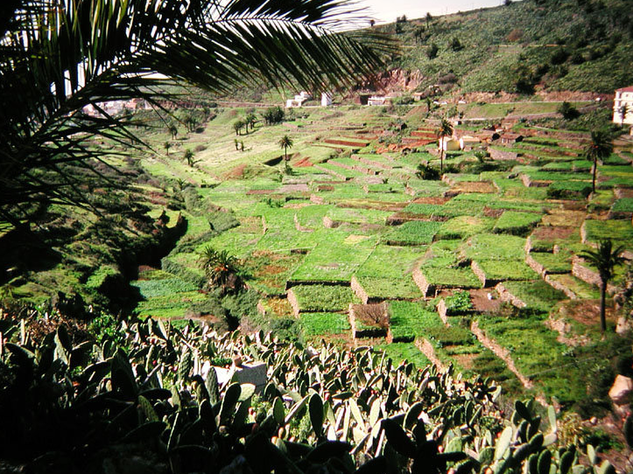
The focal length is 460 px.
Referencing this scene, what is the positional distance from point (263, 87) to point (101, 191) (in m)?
28.5

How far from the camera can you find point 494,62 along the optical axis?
71.1 meters

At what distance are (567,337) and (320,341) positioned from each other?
8772 mm

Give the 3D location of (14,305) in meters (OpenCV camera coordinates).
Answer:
(-5.94, 1.35, 9.12)

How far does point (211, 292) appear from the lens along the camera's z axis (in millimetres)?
23835

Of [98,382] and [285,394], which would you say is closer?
[98,382]

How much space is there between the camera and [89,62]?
210cm

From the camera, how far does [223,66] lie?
2.25m

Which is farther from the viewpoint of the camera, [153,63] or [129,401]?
[129,401]

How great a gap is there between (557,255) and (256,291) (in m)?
14.4

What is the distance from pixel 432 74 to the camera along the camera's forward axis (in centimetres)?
7760

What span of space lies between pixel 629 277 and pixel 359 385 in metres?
15.0

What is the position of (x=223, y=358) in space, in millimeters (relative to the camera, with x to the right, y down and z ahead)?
(-1389, 1817, 6905)

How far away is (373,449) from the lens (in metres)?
2.96

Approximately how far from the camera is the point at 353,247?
88.6 feet

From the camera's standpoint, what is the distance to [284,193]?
137 feet

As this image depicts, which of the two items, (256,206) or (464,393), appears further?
(256,206)

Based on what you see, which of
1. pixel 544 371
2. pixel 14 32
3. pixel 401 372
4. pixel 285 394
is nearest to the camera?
pixel 14 32

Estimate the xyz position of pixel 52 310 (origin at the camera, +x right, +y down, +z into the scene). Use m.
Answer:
(-5.29, 1.49, 9.29)

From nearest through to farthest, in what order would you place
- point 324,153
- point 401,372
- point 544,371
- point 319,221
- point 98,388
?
1. point 98,388
2. point 401,372
3. point 544,371
4. point 319,221
5. point 324,153

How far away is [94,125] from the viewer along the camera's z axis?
6.80 ft

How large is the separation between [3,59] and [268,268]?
2378 cm

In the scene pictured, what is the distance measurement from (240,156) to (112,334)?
53573 millimetres
